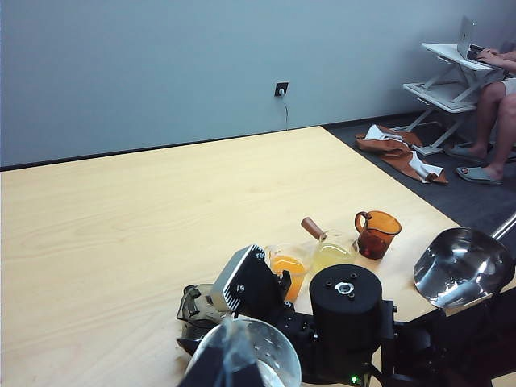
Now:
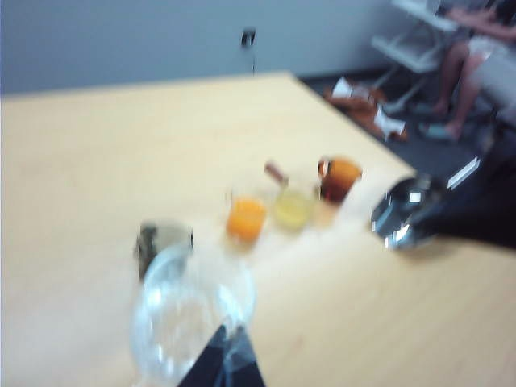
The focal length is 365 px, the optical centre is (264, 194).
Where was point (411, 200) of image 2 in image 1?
[456, 253]
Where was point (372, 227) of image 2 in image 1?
[415, 284]
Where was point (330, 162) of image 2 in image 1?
[367, 217]
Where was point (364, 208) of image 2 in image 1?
[405, 263]
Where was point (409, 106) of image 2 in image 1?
[446, 146]
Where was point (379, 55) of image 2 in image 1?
[411, 99]
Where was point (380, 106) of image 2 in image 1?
[415, 150]
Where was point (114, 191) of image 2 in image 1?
[159, 251]
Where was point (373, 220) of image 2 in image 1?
[416, 275]
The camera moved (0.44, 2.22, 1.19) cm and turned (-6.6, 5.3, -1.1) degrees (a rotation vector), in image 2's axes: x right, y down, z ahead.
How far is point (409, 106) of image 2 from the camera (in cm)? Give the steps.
In image 1: (446, 146)
Lens distortion: small
Corrected for the turn = (446, 146) rotated by (6.6, -5.3, 1.1) degrees = (410, 108)
Shift in y = 108 - 106 = 2 px, too small to triangulate
Depth by eye: about 303.6 cm
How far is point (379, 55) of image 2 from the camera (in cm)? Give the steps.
In image 1: (411, 99)
Lens distortion: small
Corrected for the turn = (411, 99) rotated by (6.6, -5.3, 1.1) degrees = (380, 59)
Shift in y = 59 - 55 = 4 px, too small to triangulate
Depth by eye: about 317.1 cm
